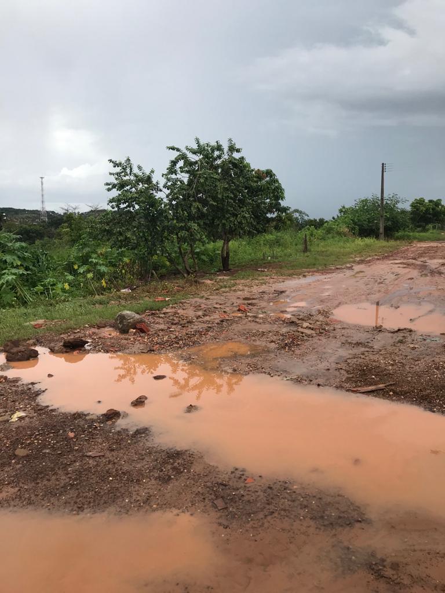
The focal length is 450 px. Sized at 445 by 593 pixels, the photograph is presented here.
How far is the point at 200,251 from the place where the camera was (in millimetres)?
15414

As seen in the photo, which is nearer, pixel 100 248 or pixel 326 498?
pixel 326 498

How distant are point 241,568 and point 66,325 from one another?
19.3 ft

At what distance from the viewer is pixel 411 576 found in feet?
7.66

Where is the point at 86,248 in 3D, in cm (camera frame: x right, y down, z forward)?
(-375, -134, 1241)

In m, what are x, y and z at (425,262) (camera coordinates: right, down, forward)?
(6.79, -1.14, 15.05)

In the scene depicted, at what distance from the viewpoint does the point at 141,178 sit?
11.6 m

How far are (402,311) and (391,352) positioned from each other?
9.18 feet

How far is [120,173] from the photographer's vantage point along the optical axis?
459 inches

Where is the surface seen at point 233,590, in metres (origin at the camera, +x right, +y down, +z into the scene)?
(0.05, 1.51, 2.30)

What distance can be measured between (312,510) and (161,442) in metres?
1.46

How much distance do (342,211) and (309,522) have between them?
3293 cm

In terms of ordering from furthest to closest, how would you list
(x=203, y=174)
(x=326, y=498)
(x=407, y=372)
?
1. (x=203, y=174)
2. (x=407, y=372)
3. (x=326, y=498)

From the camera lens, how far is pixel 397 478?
3217 millimetres

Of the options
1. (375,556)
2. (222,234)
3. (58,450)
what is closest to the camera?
(375,556)

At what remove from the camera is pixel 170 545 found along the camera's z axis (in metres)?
2.64

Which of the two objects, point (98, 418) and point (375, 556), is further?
point (98, 418)

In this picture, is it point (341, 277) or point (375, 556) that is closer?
point (375, 556)

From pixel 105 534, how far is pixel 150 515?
0.30m

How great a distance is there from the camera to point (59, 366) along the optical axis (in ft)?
19.5

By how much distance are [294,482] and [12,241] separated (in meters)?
10.1

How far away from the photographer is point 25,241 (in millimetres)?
26562

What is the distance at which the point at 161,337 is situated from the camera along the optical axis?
22.9 ft
